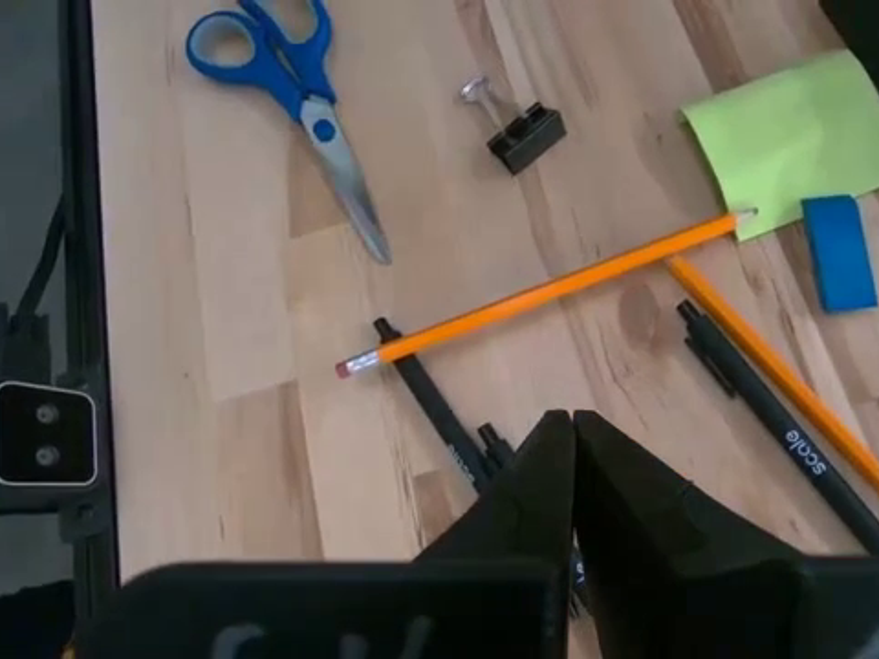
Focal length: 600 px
The axial distance from the jaws to the small blue block at (843, 266) is 13.5 centimetres.
To aim the arm at the orange pencil at (691, 237), jog it 5.9 centimetres to the right and 0.6 centimetres up.
The lateral correction needed for the black pen at (713, 346) is to the right.
